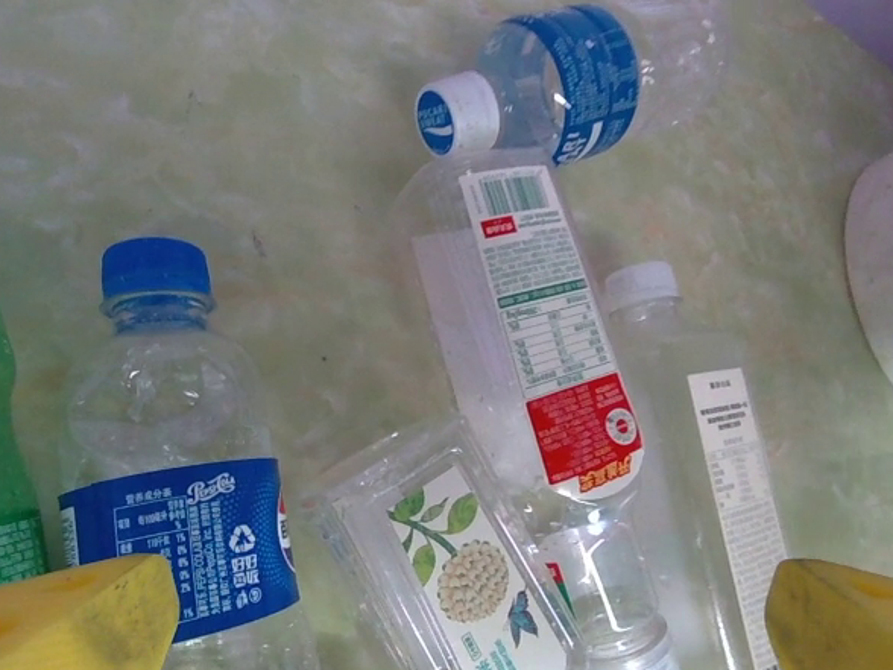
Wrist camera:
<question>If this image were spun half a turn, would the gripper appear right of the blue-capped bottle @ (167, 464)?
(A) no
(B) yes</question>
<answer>(A)</answer>
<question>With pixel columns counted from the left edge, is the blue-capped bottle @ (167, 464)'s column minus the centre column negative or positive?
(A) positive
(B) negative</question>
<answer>(B)</answer>
